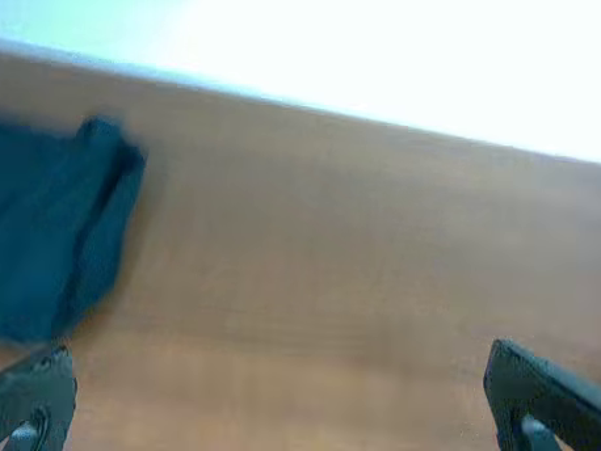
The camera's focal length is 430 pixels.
> Is the navy cloth near x=0, y=199 still farther away than 0.3 metres along the line the tool tip is pointing? Write 1 for yes and 0 for no.
0
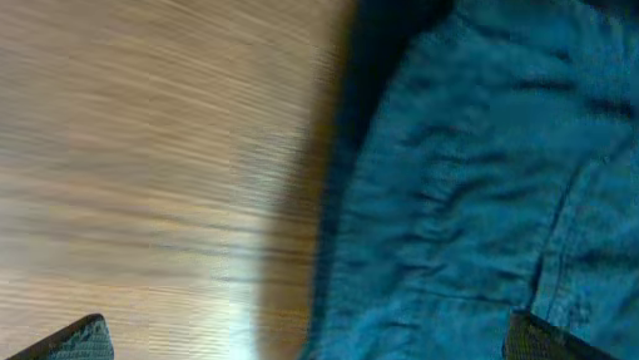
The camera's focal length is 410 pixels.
> Is the navy cloth near x=519, y=182 still farther away than 0.08 metres along the line the tool tip is pointing? Write 1 for yes and 0 for no.
1
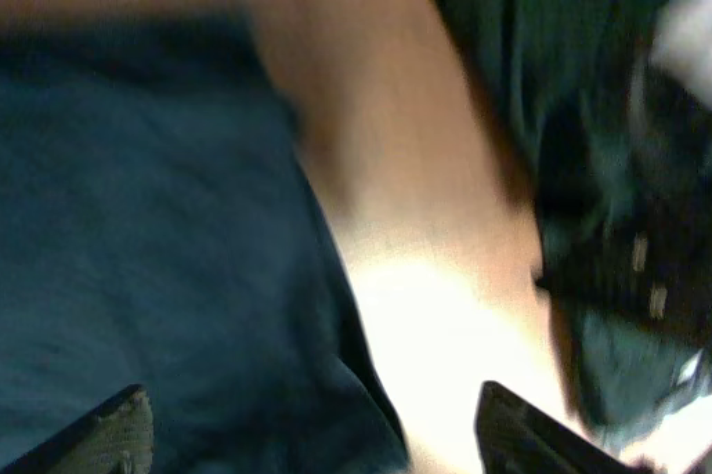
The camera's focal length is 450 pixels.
> Is the navy cloth near x=104, y=253 still farther away than 0.2 metres along the line the tool tip is pointing? Write 1 for yes and 0 for no.
0
